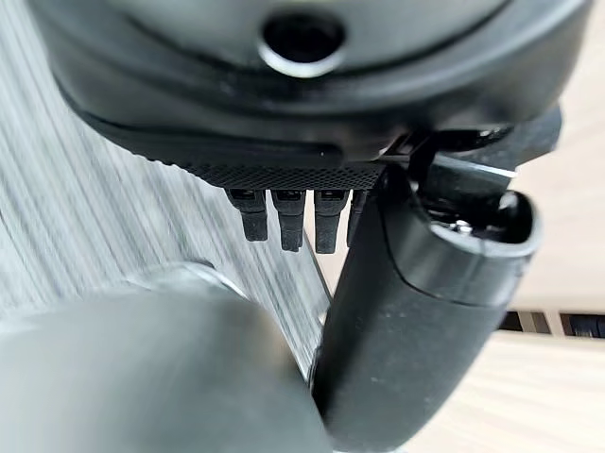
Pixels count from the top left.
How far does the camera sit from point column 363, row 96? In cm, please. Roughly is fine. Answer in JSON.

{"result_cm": 5}

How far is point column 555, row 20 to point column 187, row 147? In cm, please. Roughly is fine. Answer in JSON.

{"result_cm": 6}

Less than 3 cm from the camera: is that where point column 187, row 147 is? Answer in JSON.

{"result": false}

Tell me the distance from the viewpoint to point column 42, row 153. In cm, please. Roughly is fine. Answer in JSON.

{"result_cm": 47}

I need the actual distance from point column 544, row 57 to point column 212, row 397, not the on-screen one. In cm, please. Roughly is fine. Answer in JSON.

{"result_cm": 10}

